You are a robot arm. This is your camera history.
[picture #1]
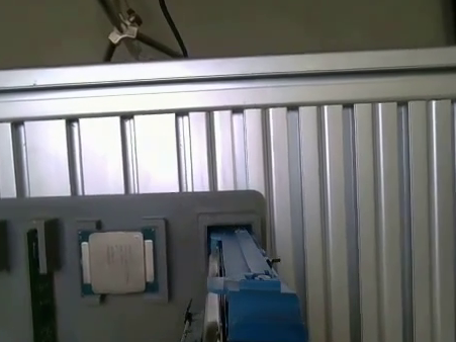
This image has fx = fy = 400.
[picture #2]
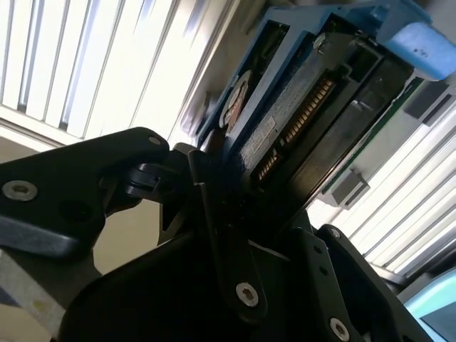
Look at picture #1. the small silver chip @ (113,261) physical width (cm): 3.8
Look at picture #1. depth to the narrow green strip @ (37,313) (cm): 26.3
